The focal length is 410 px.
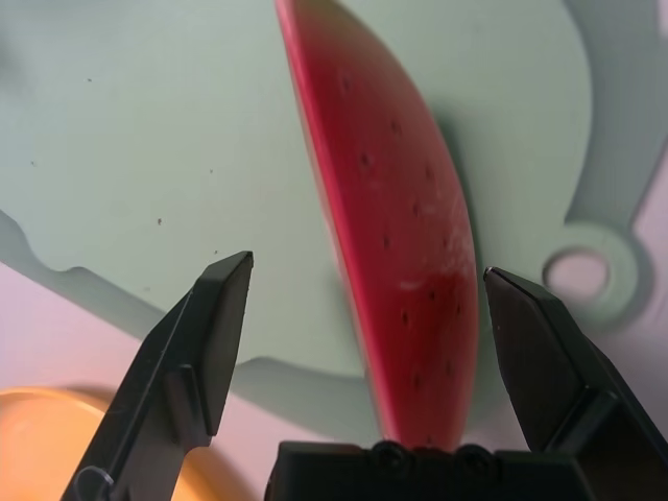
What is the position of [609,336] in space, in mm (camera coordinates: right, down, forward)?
(93, 28, 139)

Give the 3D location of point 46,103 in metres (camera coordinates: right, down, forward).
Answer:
(-0.136, -0.071, 0.194)

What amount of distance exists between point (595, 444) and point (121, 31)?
0.702ft

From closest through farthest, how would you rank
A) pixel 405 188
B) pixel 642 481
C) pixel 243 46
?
pixel 642 481 → pixel 405 188 → pixel 243 46

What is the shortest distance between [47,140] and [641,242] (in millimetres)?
251

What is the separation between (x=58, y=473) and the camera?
231 mm

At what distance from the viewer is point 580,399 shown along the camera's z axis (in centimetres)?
7.7

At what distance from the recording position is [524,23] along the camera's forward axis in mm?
127

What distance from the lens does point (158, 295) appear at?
19.6cm

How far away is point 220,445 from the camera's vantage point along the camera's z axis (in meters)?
0.207

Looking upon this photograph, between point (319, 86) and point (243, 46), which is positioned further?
point (243, 46)

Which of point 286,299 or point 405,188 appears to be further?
point 286,299

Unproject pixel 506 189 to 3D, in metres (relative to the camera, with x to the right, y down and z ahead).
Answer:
(0.058, -0.021, 0.139)

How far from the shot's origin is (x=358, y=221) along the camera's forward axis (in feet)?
0.292

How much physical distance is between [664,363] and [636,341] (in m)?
0.011

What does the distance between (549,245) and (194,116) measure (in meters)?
0.145

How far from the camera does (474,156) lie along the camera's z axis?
14.0 cm

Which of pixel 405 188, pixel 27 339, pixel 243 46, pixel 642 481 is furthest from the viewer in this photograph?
pixel 27 339

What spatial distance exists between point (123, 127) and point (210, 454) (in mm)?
165

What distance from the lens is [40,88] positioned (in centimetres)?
19.3

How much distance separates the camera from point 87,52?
181 millimetres

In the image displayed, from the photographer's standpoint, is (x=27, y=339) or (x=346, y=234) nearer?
(x=346, y=234)
